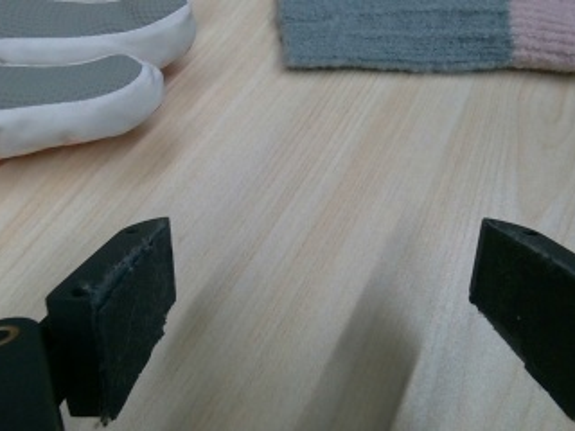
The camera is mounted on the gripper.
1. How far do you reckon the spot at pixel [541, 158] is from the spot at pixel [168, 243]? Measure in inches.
Around 5.8 inches.
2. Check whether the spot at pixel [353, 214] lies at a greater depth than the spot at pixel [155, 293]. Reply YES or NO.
YES.
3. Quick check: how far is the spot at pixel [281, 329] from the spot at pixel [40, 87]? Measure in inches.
Around 4.0 inches.
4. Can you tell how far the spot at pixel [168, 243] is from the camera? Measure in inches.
Around 3.6 inches.
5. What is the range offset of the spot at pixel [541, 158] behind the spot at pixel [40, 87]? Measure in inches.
Around 1.5 inches.
